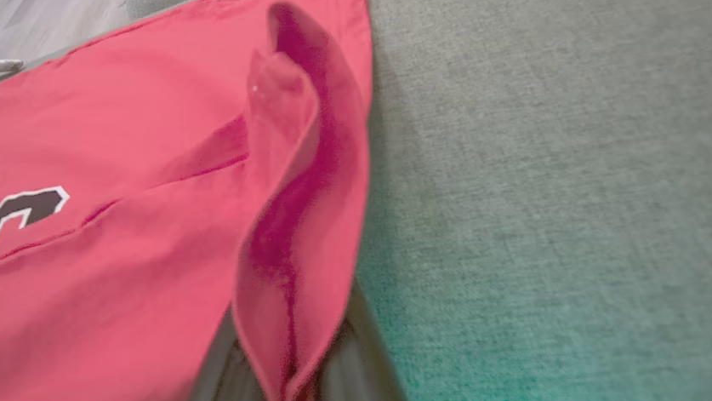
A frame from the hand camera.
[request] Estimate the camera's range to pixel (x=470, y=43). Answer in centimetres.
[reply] 16.3 centimetres
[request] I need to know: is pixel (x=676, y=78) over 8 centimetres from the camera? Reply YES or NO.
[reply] YES
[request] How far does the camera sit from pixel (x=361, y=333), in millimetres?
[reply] 71 millimetres
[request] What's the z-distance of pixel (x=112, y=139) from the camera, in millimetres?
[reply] 167 millimetres
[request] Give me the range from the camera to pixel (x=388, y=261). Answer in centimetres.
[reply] 12.1 centimetres
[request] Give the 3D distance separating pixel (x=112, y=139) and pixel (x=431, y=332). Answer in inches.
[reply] 5.8 inches
